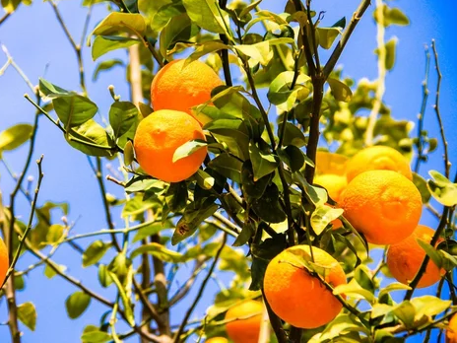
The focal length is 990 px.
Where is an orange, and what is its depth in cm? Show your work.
Location: (302, 287)
Edge pixels: (285, 250), (321, 325)
Apparent span = √((321 - 285)² + (325 - 250)²) = 83 px
Actual span ≈ 7.7 cm
Distance = focal length × actual span / apparent span = 990 × 7.7 / 83 = 91.8 cm
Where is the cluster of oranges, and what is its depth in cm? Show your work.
Location: (174, 120)
Edge pixels: (159, 178), (190, 62)
Apparent span = √((190 - 159)² + (178 - 62)²) = 120 px
Actual span ≈ 11.5 cm
Distance = focal length × actual span / apparent span = 990 × 11.5 / 120 = 94.9 cm
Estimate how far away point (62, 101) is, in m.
0.976
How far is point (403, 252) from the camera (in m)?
1.059
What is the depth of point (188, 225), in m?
0.990
